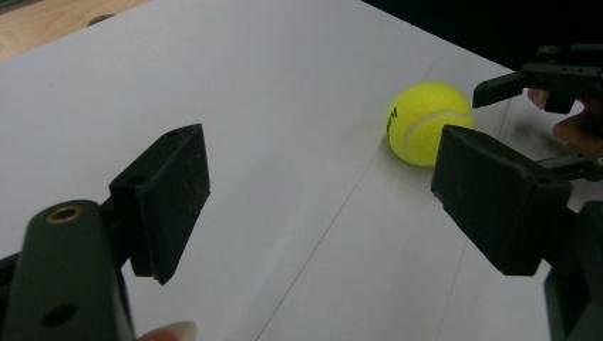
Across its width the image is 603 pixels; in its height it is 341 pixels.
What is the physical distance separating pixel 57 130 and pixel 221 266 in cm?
16.5

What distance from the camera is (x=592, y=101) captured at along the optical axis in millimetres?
265

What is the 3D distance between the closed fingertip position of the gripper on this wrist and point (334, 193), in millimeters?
133

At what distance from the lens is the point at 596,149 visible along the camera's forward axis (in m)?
0.266

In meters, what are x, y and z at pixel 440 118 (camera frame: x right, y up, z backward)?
(0.099, 0.037, -0.220)

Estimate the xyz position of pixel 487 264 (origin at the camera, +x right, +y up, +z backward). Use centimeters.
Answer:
(13.7, -7.0, -22.6)

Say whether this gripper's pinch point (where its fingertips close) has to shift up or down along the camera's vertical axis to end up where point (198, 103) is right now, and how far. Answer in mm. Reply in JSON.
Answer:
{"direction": "up", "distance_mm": 54}

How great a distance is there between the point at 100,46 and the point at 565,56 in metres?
0.410

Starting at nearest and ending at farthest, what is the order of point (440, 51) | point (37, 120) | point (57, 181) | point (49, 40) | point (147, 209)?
1. point (147, 209)
2. point (57, 181)
3. point (37, 120)
4. point (49, 40)
5. point (440, 51)

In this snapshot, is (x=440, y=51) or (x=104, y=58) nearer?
(x=104, y=58)

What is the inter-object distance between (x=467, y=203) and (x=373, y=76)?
0.268 metres

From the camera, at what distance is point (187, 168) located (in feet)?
0.295

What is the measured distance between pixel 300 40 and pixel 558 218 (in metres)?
0.323

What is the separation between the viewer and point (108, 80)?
0.872 ft

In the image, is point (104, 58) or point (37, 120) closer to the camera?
point (37, 120)

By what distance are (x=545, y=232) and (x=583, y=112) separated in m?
0.293

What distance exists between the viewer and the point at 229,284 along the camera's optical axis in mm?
187

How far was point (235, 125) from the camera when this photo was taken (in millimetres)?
259

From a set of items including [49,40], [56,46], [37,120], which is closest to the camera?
[37,120]

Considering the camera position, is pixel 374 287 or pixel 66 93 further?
pixel 66 93

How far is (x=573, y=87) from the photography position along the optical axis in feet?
0.798

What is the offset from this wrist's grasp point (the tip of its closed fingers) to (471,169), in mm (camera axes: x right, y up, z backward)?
(44, -4, 20)

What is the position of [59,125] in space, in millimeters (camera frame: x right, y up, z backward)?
(-184, 34, -232)

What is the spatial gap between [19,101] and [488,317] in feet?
1.239

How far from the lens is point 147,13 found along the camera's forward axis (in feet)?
1.079

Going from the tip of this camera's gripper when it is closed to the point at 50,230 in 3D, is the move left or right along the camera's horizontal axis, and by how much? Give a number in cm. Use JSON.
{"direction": "left", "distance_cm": 5.6}

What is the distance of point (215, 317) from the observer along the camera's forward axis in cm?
17.6
